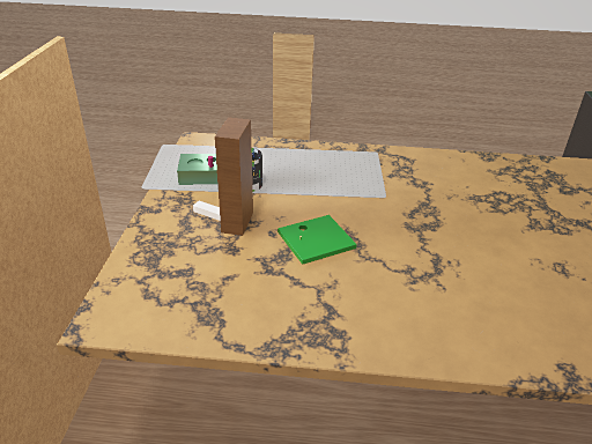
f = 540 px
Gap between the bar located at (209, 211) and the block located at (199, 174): 10 centimetres
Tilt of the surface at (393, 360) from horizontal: 0 degrees
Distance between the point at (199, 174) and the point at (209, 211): 15 centimetres
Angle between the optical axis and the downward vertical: 54 degrees
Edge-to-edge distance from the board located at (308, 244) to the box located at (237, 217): 7 centimetres
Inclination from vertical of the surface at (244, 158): 0 degrees
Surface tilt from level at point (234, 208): 90 degrees
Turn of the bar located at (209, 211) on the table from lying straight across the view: 28 degrees
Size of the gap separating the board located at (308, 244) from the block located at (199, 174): 24 centimetres
